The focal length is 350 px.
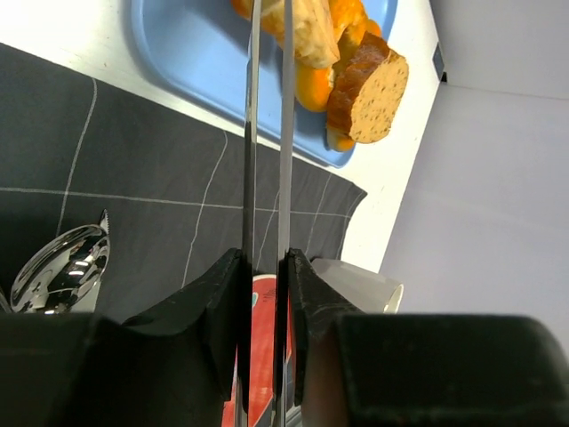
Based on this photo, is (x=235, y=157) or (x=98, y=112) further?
(x=235, y=157)

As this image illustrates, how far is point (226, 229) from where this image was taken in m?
0.292

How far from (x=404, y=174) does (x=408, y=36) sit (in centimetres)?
28.4

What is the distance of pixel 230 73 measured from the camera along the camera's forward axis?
0.794ft

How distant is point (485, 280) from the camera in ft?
2.415

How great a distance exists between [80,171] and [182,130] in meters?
0.068

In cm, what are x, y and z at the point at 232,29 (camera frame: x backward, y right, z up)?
(-23.0, -3.0, 12.4)

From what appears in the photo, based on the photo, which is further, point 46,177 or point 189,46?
point 189,46

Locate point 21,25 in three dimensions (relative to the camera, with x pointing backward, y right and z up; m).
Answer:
(-0.142, -0.105, 0.078)

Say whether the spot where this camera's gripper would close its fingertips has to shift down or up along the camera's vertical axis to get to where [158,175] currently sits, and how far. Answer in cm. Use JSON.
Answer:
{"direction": "up", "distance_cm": 4.3}

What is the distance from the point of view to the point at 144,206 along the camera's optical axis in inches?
8.56

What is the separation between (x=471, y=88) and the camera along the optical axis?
30.03 inches

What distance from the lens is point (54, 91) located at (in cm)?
15.6

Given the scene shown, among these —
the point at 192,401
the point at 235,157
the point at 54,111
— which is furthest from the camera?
the point at 235,157

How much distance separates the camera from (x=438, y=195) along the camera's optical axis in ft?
2.585

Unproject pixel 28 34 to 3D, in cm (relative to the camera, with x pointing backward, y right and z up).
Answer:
(-14.4, -10.4, 7.6)

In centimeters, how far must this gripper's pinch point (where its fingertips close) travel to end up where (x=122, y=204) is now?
10.5

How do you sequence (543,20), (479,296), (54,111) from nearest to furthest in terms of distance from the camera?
(54,111) < (543,20) < (479,296)

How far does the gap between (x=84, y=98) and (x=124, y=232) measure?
3.16 inches

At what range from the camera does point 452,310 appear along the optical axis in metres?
0.765

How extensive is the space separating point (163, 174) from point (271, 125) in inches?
4.46

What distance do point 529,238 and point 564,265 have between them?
0.075m

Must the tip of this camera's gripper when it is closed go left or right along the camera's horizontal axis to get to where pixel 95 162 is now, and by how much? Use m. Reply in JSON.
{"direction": "left", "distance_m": 0.091}

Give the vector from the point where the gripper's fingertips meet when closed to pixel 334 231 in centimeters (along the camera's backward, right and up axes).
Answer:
(-33.5, 8.4, -0.4)

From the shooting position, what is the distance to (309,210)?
0.405m

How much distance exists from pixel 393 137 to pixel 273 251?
1.112 ft

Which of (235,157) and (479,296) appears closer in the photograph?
(235,157)
